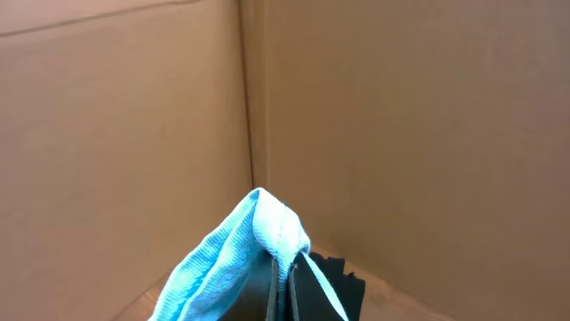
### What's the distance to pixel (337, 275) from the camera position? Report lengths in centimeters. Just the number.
78.0

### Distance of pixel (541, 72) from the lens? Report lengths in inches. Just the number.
15.3

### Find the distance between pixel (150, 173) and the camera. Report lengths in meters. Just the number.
0.602

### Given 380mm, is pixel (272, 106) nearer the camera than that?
No.

